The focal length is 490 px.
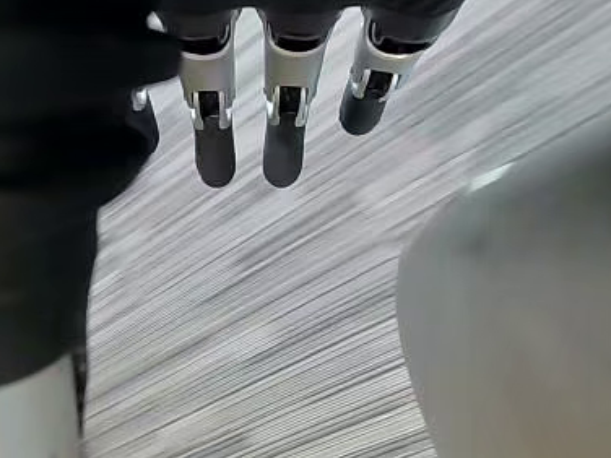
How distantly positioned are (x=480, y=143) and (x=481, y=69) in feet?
0.239

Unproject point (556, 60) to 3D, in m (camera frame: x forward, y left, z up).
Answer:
(0.463, -0.227, 0.155)

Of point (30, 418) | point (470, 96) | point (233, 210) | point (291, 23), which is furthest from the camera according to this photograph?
point (233, 210)

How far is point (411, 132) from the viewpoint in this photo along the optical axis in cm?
51.4

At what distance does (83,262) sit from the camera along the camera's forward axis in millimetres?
55

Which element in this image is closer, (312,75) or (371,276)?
(312,75)

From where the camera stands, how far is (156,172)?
641 mm

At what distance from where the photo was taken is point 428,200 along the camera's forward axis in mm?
512

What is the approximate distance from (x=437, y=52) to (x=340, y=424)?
410 millimetres

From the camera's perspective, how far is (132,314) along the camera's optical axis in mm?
664

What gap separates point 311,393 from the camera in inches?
22.45

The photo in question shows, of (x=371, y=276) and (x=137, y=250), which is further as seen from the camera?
(x=137, y=250)

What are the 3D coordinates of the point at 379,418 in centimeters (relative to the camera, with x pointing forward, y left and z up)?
(54.3, -7.6, -19.9)

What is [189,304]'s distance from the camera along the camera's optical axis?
628mm

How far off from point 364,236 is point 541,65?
233 mm

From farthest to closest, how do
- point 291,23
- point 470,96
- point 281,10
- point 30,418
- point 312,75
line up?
point 470,96, point 312,75, point 291,23, point 281,10, point 30,418

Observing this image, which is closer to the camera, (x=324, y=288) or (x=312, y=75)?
(x=312, y=75)

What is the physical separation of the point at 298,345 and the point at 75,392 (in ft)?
1.724

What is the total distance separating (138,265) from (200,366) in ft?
0.525

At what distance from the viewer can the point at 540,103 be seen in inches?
18.50

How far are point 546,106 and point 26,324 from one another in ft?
1.648

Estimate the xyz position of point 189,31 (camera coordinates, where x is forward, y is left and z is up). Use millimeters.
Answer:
(102, 25, 43)

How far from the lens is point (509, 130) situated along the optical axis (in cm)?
48.1
